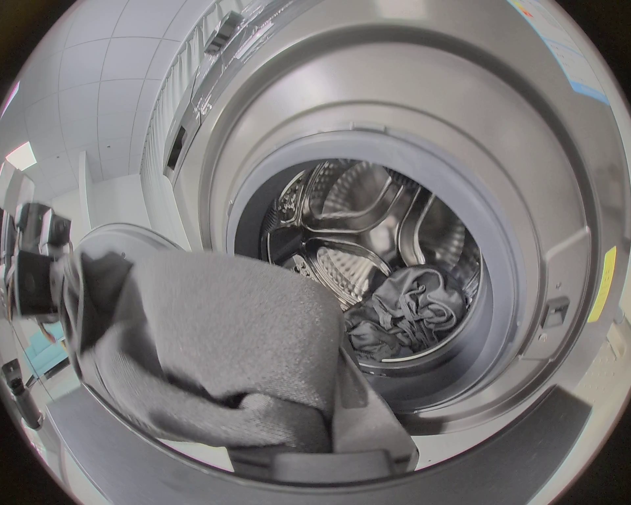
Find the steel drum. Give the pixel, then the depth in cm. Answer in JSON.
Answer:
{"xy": [369, 217], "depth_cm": 38.4}

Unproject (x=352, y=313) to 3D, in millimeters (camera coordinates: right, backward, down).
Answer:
(68, -309, 116)

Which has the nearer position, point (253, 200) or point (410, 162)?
point (410, 162)

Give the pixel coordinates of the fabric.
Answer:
[217,329]

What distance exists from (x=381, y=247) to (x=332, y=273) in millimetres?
194

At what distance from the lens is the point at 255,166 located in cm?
14.3

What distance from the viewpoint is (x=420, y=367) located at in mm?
185

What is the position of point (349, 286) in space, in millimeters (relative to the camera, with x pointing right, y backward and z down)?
(102, -520, 107)

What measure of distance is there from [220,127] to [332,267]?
17.79 inches

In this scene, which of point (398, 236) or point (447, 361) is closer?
point (447, 361)

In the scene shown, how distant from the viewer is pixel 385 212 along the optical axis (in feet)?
1.175

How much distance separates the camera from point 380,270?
0.420 meters

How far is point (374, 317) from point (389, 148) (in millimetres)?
304

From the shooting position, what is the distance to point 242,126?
13.9 cm

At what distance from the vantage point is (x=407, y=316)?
27.8 centimetres

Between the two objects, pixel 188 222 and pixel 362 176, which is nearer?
pixel 188 222

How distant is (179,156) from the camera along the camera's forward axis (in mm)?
213

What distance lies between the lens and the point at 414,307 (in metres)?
0.270

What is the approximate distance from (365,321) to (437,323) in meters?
0.123
